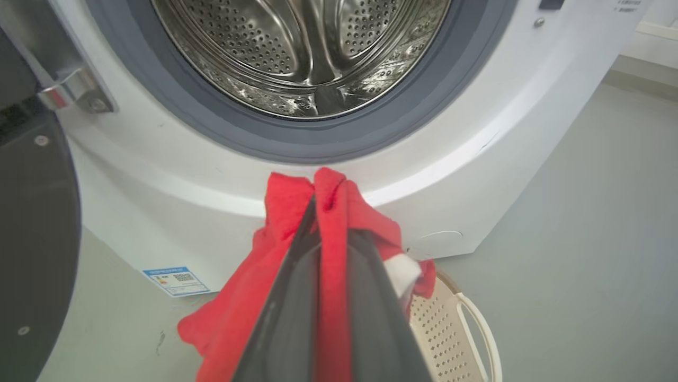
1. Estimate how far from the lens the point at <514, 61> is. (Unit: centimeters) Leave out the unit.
26.2
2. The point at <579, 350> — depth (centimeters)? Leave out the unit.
43.5
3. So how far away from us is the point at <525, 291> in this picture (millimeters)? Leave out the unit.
516
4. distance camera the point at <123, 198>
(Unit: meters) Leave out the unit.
0.288
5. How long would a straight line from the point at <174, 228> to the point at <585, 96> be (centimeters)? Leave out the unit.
51.9
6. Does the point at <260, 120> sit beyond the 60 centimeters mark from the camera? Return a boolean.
False
